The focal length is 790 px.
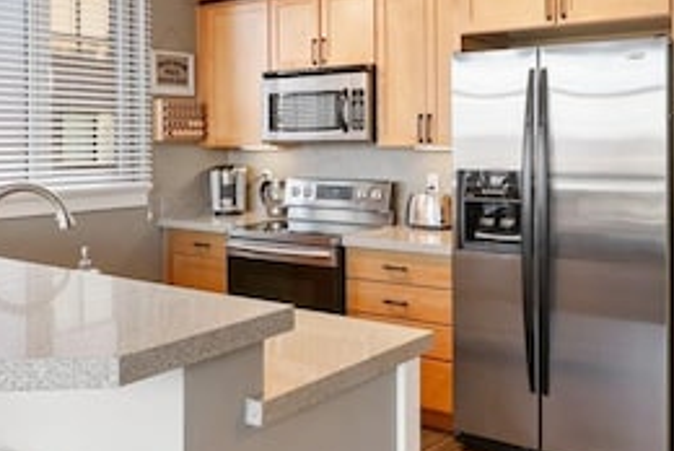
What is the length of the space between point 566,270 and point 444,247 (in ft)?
2.11

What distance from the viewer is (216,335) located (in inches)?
51.8

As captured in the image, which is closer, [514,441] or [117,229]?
[514,441]

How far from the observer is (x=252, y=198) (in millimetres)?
5227

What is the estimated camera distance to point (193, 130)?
4.99m

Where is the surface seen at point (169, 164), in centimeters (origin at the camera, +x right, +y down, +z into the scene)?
(-108, -40, 499)

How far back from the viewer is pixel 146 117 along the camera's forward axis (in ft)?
15.7

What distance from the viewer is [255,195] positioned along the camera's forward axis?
5218 mm

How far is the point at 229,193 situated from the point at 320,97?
41.0 inches

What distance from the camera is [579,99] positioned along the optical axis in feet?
10.8

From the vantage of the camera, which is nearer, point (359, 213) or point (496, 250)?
point (496, 250)

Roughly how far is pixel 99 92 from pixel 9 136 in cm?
67

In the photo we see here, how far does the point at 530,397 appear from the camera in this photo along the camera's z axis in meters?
3.59

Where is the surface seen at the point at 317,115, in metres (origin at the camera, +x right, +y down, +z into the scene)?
(-0.12, -0.64, 4.52)

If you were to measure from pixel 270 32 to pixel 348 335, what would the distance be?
317cm

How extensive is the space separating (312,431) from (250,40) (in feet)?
11.7

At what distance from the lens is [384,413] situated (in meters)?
1.92

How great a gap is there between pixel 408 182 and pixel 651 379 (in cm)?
178

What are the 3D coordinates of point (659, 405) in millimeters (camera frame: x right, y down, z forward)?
(1244, 680, 3310)

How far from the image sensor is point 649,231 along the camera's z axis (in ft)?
10.6
